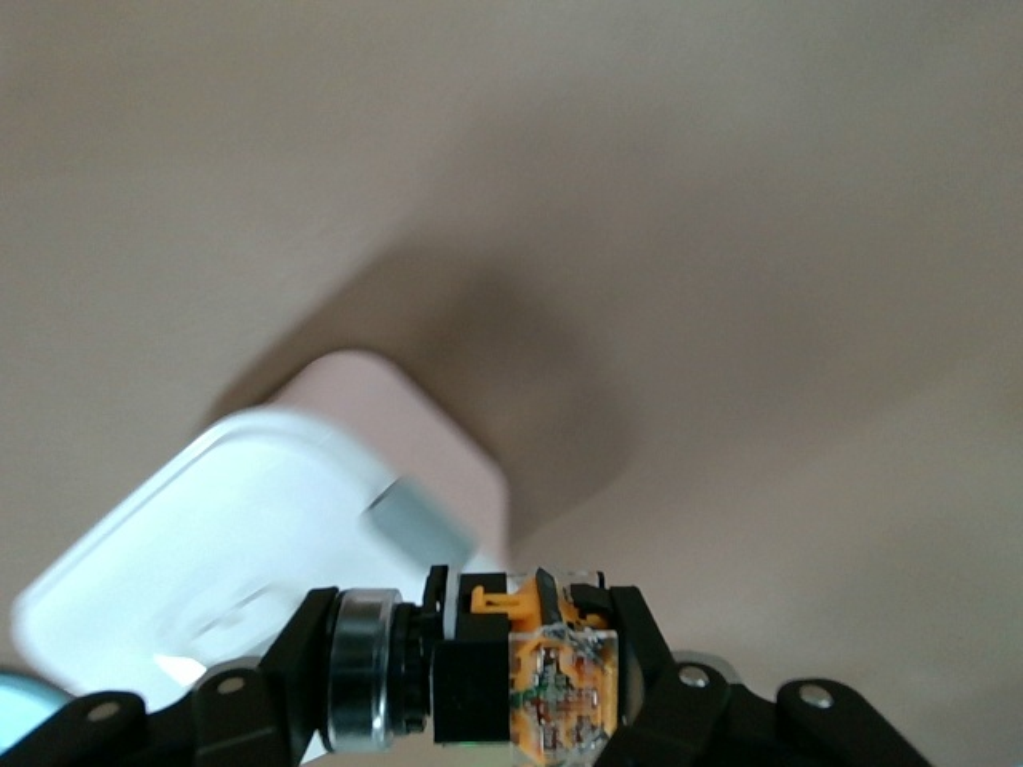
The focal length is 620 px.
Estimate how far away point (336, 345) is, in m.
0.465
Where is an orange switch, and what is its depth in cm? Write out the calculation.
Pixel: (521, 606)
Opposite edges: (474, 613), (539, 603)
Size in pixels = √((539 − 474)² + (613 − 603)²) = 66 px
Actual size ≈ 1.5 cm
Depth = focal length × actual size / size in pixels = 620 × 1.5 / 66 = 14.1 cm
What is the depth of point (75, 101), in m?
0.393
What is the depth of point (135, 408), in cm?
50.8
